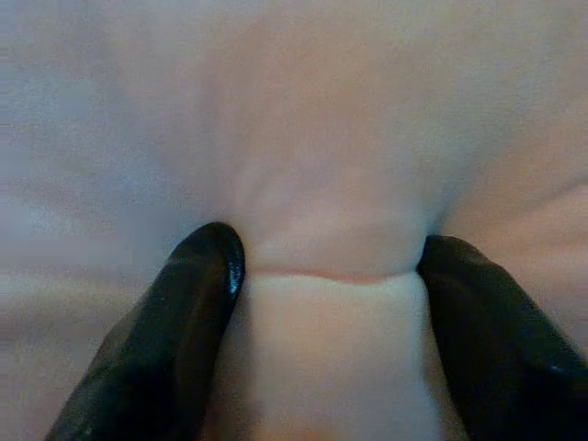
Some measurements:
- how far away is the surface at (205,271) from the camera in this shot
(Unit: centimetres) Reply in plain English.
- The surface at (205,271) has a depth from the camera of 7.5 centimetres.
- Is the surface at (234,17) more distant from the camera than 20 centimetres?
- no
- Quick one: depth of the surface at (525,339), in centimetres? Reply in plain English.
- In this image, the depth of the surface at (525,339) is roughly 6.1 centimetres.
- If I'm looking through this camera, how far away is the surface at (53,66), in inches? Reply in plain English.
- The camera is separated from the surface at (53,66) by 3.3 inches.
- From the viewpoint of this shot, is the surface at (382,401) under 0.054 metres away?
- no
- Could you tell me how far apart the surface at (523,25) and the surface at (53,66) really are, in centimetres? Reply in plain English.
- In the real scene, the surface at (523,25) and the surface at (53,66) are separated by 10.1 centimetres, point to point.
